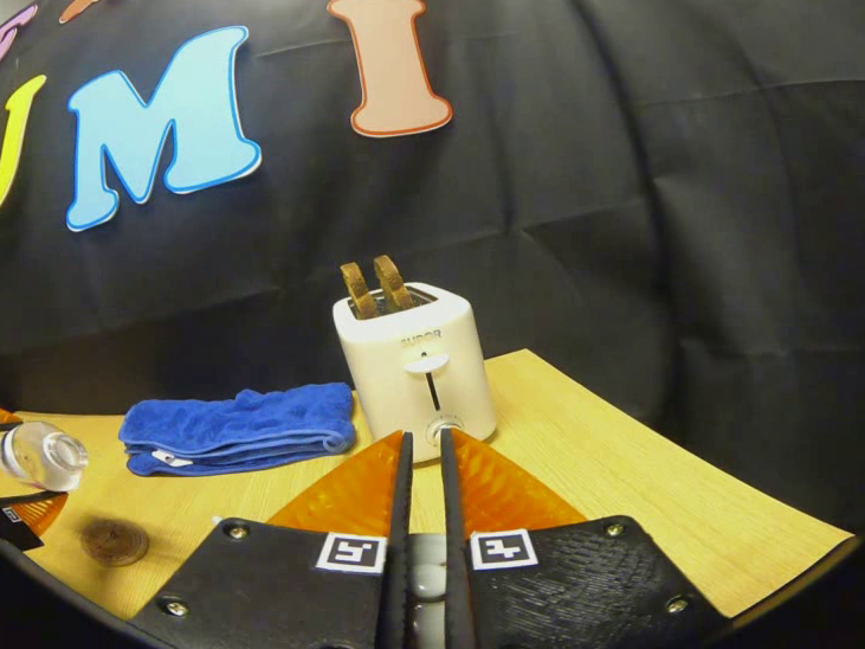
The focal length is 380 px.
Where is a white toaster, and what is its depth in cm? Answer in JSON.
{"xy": [412, 347], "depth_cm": 30.4}
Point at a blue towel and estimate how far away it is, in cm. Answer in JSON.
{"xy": [259, 430], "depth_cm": 37.0}
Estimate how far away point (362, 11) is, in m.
0.495
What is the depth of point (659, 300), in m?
0.459
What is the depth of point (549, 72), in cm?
51.4
